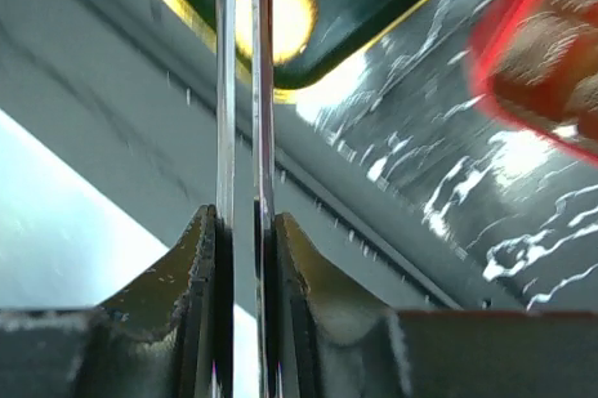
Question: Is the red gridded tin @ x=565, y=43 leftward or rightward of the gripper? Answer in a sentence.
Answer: In this image, the red gridded tin @ x=565, y=43 sits on the gripper's right.

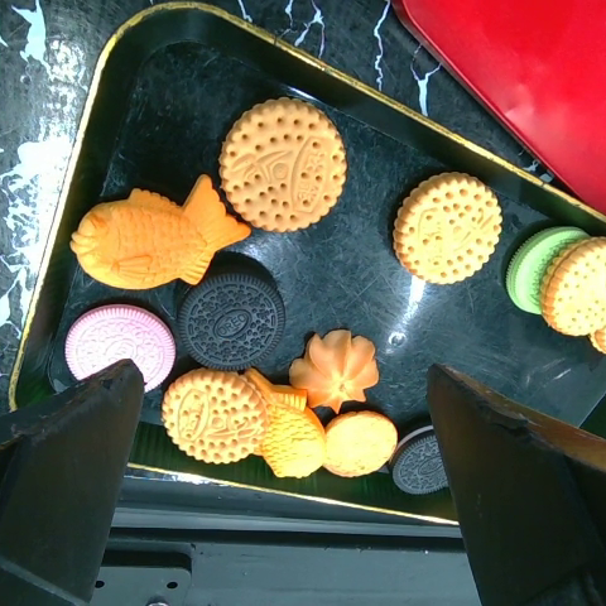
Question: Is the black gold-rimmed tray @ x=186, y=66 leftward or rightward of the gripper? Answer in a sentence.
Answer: In this image, the black gold-rimmed tray @ x=186, y=66 sits on the gripper's left.

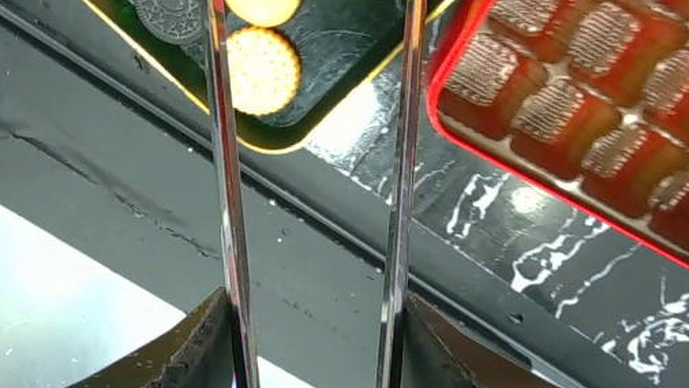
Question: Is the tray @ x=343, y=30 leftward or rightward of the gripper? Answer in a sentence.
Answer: In this image, the tray @ x=343, y=30 sits on the gripper's right.

